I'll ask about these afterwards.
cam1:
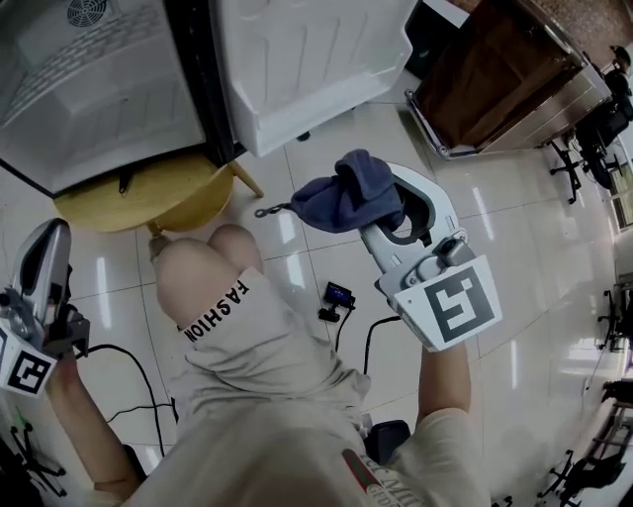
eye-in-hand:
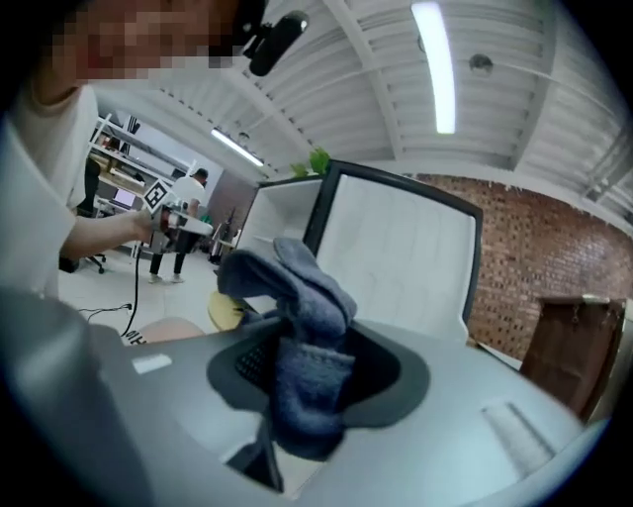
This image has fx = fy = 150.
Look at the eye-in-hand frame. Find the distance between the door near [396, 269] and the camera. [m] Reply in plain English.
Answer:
That's 0.28 metres.
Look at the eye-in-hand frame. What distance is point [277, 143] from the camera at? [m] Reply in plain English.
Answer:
Point [277, 143] sits about 2.43 metres away.
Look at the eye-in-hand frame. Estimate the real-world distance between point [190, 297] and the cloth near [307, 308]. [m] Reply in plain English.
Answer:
Estimated: 2.21 metres.
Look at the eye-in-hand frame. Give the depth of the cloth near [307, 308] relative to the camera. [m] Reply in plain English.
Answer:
The depth is 0.08 metres.
